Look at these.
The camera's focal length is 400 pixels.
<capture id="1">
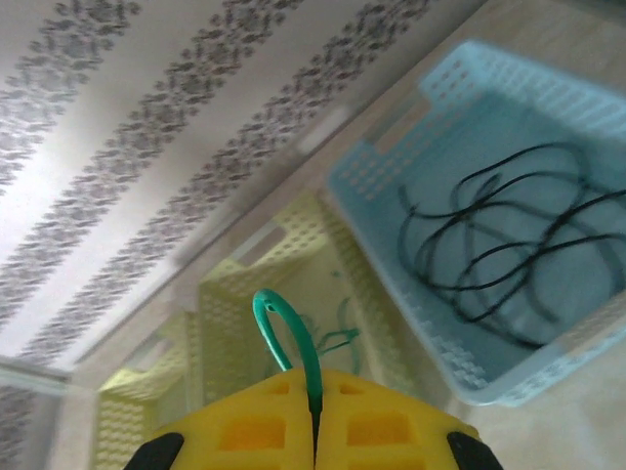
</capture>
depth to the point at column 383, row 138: 44.5 cm
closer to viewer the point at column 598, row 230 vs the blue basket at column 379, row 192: The point at column 598, row 230
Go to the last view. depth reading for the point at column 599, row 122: 31.2 cm
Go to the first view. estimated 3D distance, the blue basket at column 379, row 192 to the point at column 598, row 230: 22.6 cm
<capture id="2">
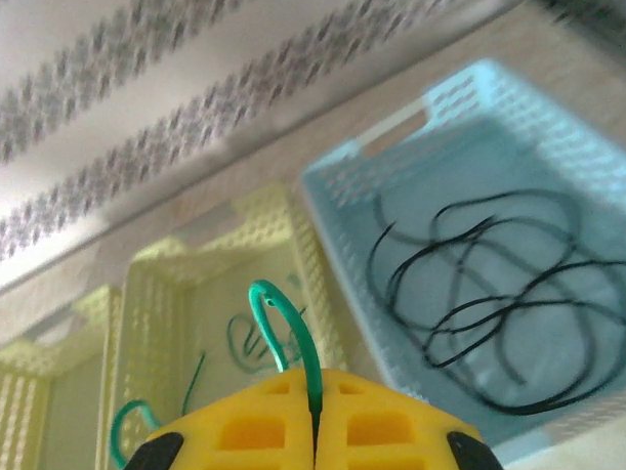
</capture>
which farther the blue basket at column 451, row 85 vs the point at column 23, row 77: The point at column 23, row 77
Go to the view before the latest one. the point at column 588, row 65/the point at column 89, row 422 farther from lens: The point at column 89, row 422
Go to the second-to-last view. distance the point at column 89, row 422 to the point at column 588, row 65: 91.8 cm
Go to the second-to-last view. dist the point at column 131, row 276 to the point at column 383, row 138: 57.1 cm
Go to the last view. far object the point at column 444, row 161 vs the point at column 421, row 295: The point at column 444, row 161
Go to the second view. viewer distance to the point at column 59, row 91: 50.4 cm
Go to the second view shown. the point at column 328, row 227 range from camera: 36.7 cm
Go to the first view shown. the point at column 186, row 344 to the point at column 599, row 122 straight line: 46.6 cm
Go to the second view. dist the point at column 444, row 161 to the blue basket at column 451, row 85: 7.9 cm
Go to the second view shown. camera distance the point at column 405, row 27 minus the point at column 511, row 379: 22.8 cm
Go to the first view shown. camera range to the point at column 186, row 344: 48.3 cm
